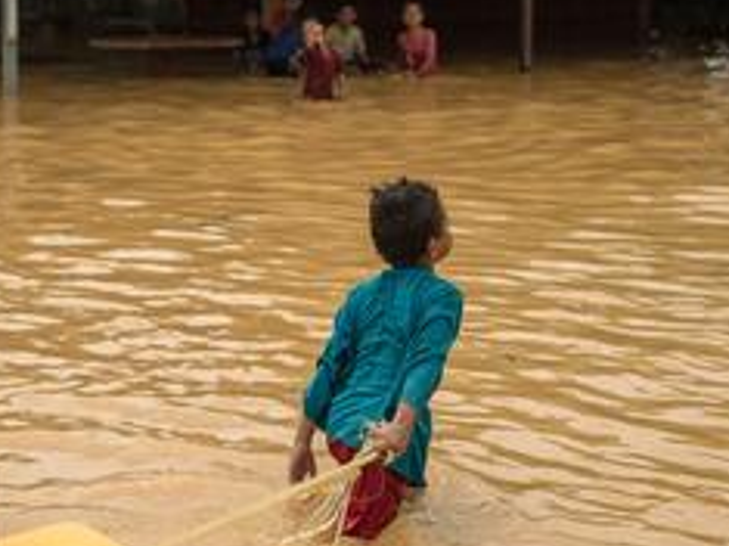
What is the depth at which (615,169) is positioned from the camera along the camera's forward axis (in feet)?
41.3

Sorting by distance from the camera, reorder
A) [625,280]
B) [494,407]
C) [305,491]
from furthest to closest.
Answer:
[625,280]
[494,407]
[305,491]

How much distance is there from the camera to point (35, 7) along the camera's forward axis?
72.0ft

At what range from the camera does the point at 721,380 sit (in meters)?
6.96

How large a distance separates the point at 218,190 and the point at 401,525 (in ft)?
20.6

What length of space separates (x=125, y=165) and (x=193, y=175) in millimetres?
644

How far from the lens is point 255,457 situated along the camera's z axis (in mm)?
6011

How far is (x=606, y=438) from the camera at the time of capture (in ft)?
20.4

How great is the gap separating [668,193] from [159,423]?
5819 mm

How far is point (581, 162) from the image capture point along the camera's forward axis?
12850mm

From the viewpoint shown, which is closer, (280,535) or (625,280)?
(280,535)

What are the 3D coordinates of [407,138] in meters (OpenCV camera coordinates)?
(0.33, -1.01, 14.18)

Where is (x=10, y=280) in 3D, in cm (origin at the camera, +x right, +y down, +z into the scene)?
(-162, 4, 866)

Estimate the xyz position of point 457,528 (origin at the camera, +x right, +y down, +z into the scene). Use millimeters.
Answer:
(261, 718, 5382)

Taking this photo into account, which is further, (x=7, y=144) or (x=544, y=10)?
(x=544, y=10)

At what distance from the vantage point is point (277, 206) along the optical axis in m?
10.9

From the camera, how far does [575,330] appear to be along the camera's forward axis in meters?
7.77

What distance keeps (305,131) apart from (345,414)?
936 cm

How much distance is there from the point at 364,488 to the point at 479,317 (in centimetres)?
287

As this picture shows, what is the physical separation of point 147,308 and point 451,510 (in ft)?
9.43

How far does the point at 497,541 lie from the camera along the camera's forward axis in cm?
528

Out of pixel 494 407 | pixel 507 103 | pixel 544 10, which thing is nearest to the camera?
pixel 494 407

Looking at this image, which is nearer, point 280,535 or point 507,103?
point 280,535
